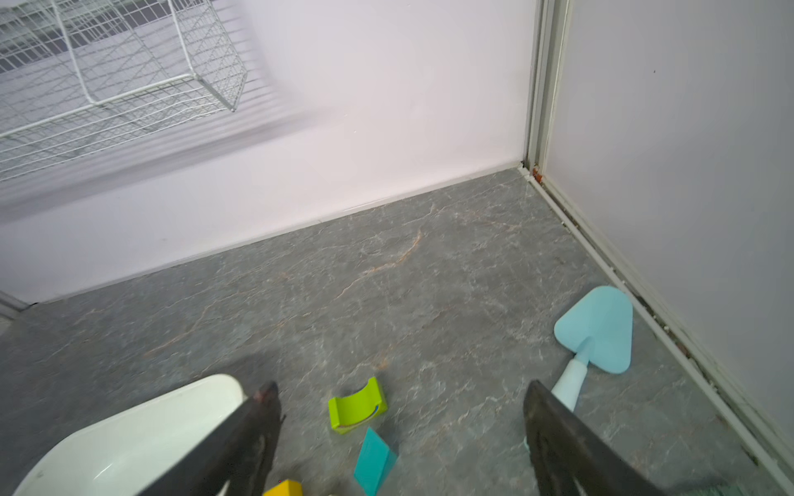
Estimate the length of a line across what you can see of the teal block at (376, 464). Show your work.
Physical size: about 3.3 cm
Opposite edges: (358, 458), (391, 469)
Size in pixels = sqrt((391 - 358)^2 + (469 - 458)^2) = 35 px
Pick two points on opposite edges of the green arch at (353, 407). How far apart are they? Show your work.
Physical size: about 6.1 cm
Opposite edges: (330, 420), (383, 392)
Size in pixels = sqrt((383 - 330)^2 + (420 - 392)^2) = 60 px
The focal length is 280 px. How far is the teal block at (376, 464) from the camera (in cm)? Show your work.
Depth = focal length * physical size / size in pixels = 280 * 3.3 / 35 = 26.4 cm
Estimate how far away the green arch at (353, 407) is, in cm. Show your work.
Depth = focal length * physical size / size in pixels = 280 * 6.1 / 60 = 28.5 cm
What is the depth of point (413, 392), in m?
0.33
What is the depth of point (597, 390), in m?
0.29
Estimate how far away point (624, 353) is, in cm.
29.4
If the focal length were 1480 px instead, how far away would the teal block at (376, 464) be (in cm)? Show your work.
Depth = focal length * physical size / size in pixels = 1480 * 3.3 / 35 = 139.5 cm
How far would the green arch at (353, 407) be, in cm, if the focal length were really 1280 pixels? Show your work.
Depth = focal length * physical size / size in pixels = 1280 * 6.1 / 60 = 130.1 cm
